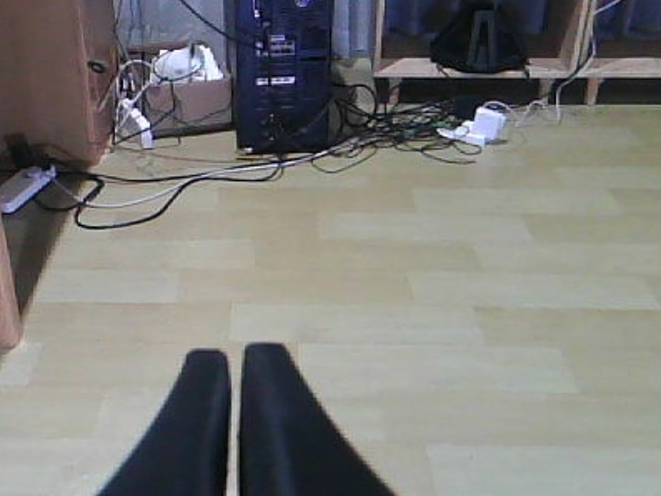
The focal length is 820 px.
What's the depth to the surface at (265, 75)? around 7.1 ft
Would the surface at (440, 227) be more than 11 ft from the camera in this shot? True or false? false
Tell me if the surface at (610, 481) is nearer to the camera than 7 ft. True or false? true
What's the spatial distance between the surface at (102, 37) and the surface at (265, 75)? around 1.6 ft
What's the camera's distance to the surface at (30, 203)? around 6.6 ft
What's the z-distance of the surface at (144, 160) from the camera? around 7.4 ft
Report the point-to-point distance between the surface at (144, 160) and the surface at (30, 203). around 1.2 ft
